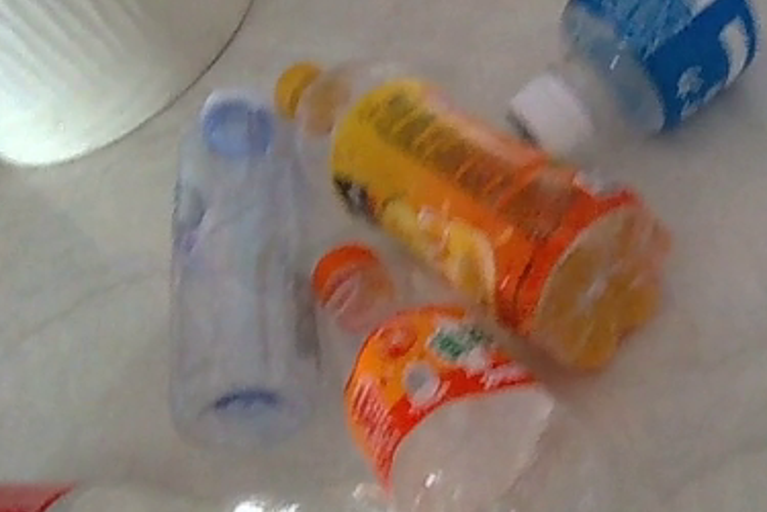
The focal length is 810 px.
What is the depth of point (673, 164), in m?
0.32
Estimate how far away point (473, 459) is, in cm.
22.0
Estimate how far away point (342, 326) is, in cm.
31.4
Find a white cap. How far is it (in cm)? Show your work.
Position in the image: (547, 109)
Edge pixels: (524, 87), (582, 144)
Apparent size = sqrt((582 - 524)^2 + (144 - 87)^2) = 81 px
Actual size ≈ 3.1 cm
Depth = focal length * actual size / apparent size = 810 * 3.1 / 81 = 31.0 cm
